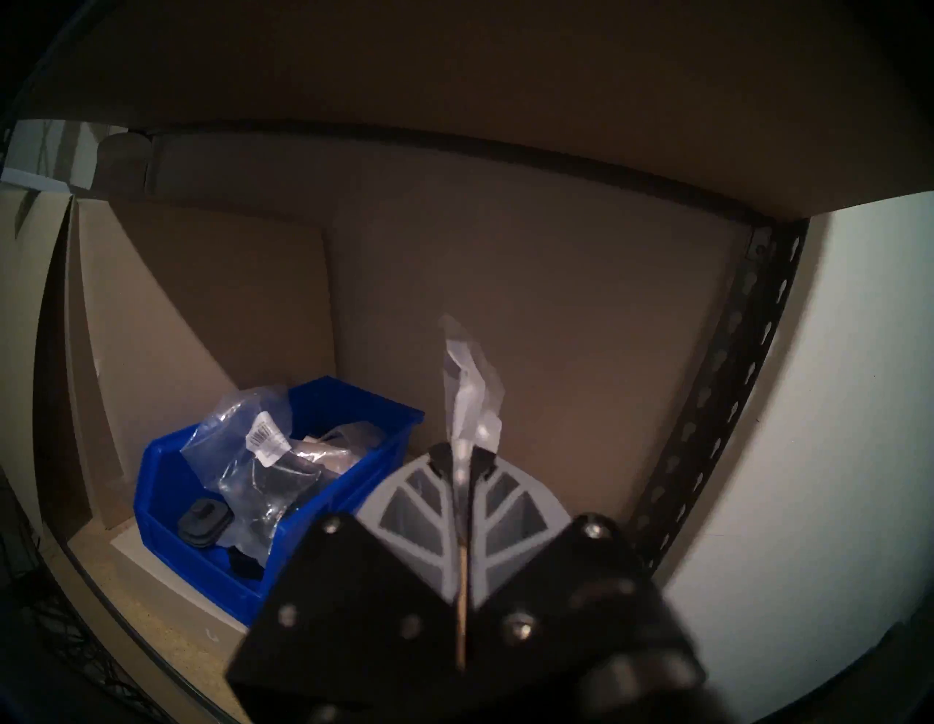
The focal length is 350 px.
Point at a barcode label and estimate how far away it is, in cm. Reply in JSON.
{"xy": [267, 443], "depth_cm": 21.4}
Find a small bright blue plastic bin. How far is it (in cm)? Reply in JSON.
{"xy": [325, 403], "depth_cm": 32.6}
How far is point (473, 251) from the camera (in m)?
0.368
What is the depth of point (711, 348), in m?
0.313
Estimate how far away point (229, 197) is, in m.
0.451
